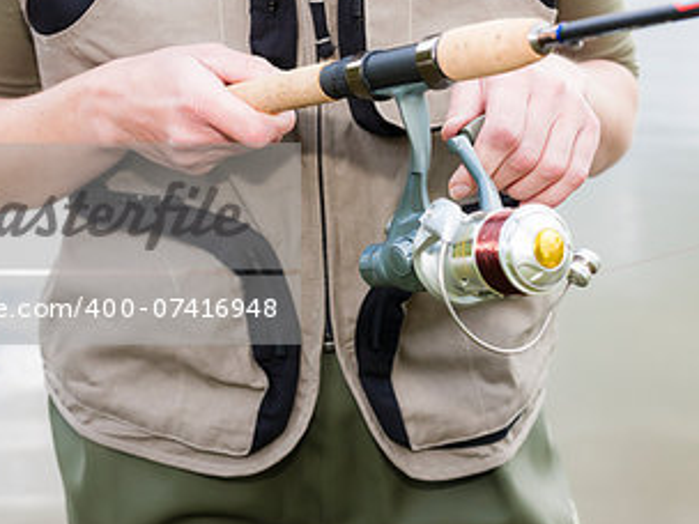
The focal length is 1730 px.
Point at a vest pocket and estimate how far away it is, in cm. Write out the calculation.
Pixel: (169, 348)
Opposite edges: (49, 283), (290, 412)
Size in pixels = sqrt((290 - 49)^2 + (412 - 283)^2) = 273 px
Physical size ≈ 17.2 cm
Distance = focal length * physical size / size in pixels = 1730 * 17.2 / 273 = 109.0 cm
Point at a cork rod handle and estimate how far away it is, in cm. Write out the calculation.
Pixel: (488, 49)
Opposite edges: (440, 58), (543, 24)
Size in pixels = sqrt((543 - 440)^2 + (58 - 24)^2) = 108 px
Physical size ≈ 5.6 cm
Distance = focal length * physical size / size in pixels = 1730 * 5.6 / 108 = 89.7 cm
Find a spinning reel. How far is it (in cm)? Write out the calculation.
Pixel: (470, 237)
Opposite edges: (389, 93), (552, 306)
Size in pixels = sqrt((552 - 389)^2 + (306 - 93)^2) = 268 px
Physical size ≈ 14.7 cm
Distance = focal length * physical size / size in pixels = 1730 * 14.7 / 268 = 94.9 cm
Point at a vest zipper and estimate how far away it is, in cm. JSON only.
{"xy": [320, 132], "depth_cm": 107.0}
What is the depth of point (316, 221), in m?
1.075
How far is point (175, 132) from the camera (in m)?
0.986
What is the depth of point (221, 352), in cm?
108.3
